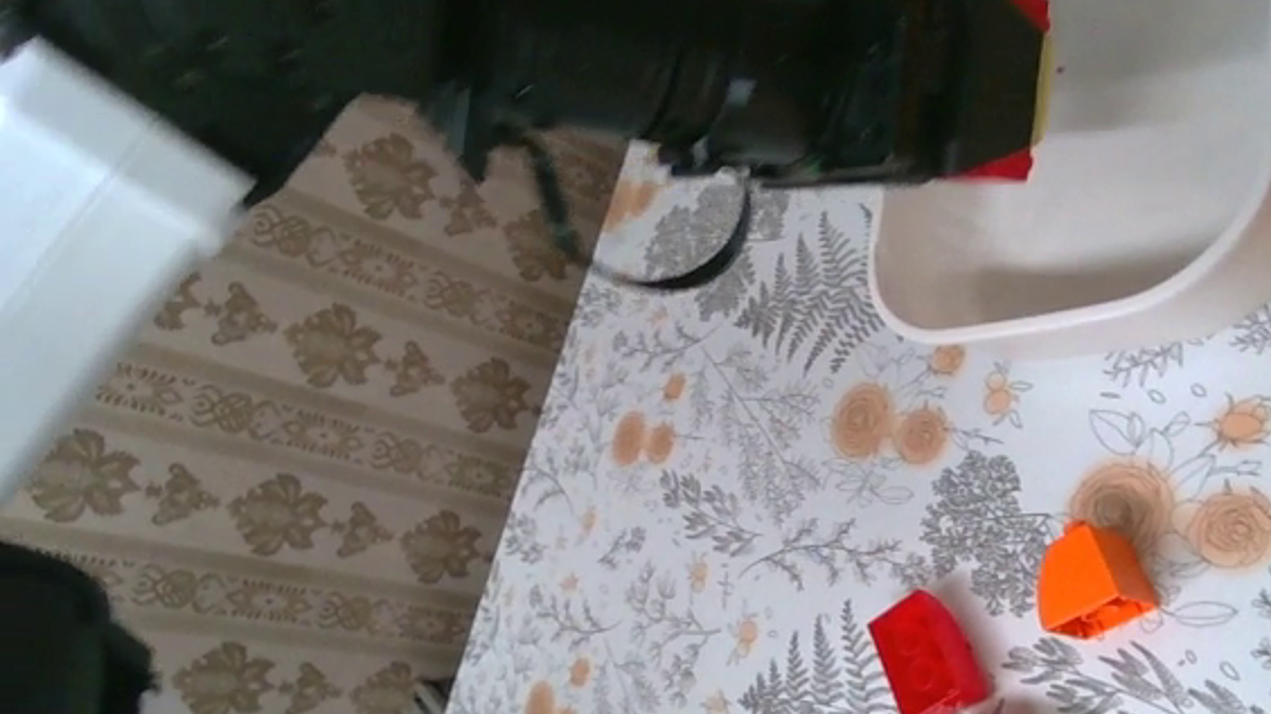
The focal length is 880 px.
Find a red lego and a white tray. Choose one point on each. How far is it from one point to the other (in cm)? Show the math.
Red lego: at (931, 656), depth: about 36.1 cm
White tray: at (1175, 233), depth: about 34.4 cm
Gap across the image: about 19.4 cm
Depth gap = 36.1 - 34.4 = 1.7 cm
Straight-line distance = sqrt(gap across the image^2 + depth gap^2) = sqrt(19.4^2 + 1.7^2) = 19.5 cm
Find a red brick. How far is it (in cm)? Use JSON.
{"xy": [999, 163], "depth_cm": 29.3}
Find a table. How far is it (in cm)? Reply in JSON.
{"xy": [747, 523], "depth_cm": 50.2}
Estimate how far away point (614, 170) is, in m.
0.802
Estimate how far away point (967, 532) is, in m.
0.388
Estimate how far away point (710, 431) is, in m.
0.550
